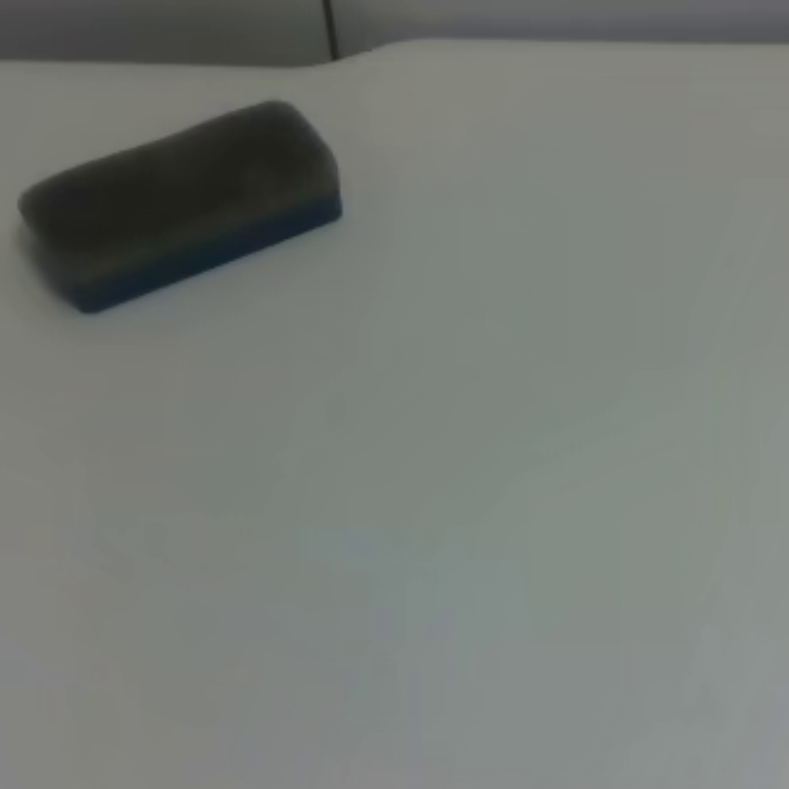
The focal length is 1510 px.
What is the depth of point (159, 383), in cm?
51.6
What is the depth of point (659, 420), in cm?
49.9
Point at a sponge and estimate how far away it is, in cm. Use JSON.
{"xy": [149, 215], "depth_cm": 54.2}
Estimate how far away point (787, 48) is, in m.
0.629
